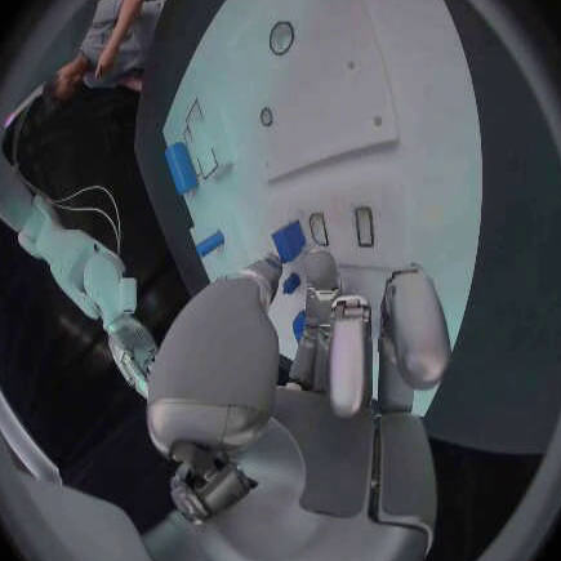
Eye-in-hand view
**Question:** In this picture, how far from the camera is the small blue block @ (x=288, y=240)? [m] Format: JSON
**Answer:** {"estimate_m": 0.136}

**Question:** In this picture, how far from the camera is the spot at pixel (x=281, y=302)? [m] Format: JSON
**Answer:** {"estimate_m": 0.234}

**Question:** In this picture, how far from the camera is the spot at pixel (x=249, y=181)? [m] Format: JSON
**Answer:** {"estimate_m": 0.170}

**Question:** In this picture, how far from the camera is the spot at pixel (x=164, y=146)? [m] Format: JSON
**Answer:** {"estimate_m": 0.250}

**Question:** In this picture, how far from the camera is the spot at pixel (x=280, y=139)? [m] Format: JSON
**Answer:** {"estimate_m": 0.123}

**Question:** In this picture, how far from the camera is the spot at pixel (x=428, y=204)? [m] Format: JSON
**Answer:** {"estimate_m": 0.084}

